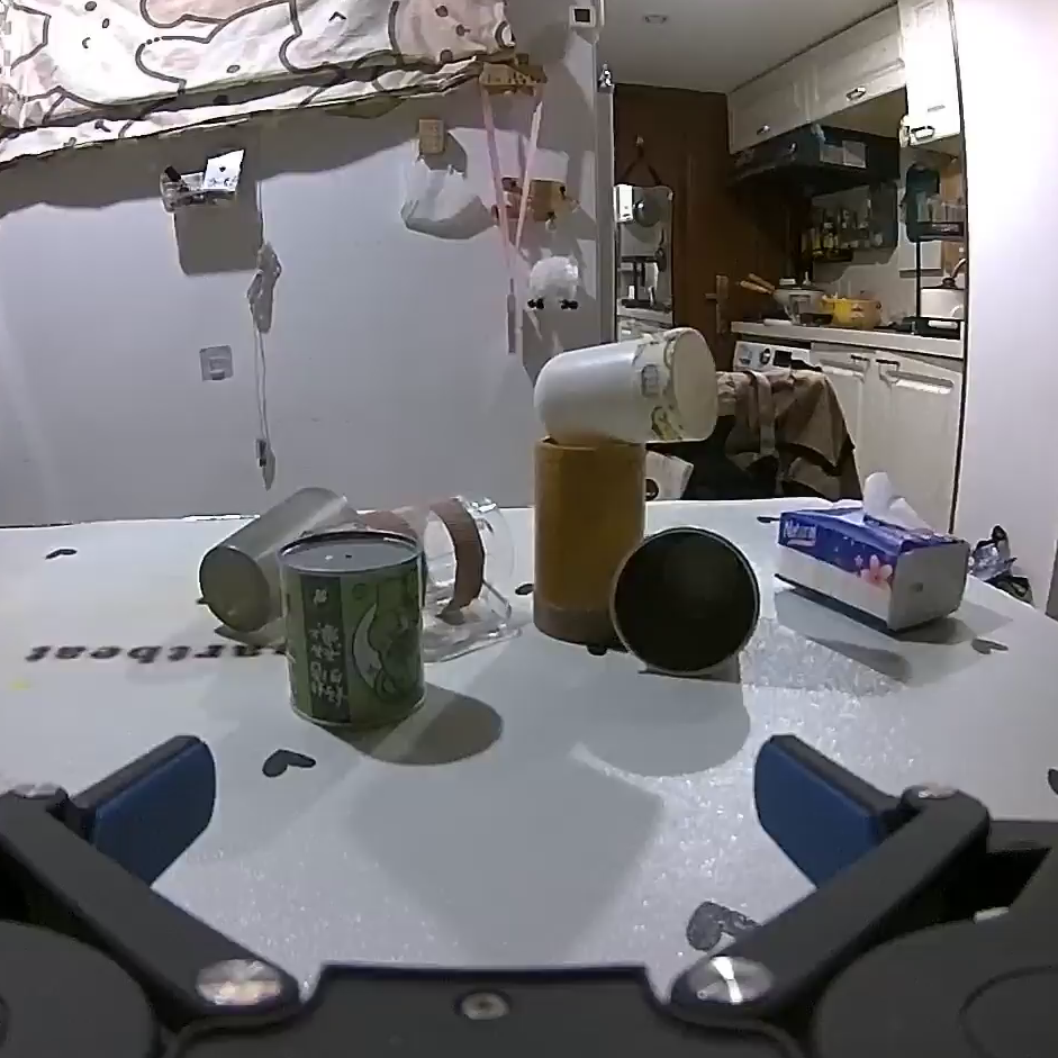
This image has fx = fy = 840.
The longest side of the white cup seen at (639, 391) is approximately 10 cm.
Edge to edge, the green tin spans 6 cm.
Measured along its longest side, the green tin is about 10 cm.
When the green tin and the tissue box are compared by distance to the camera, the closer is the green tin.
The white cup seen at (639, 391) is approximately 6 cm in width.
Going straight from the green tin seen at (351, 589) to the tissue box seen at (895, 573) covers 32 cm.
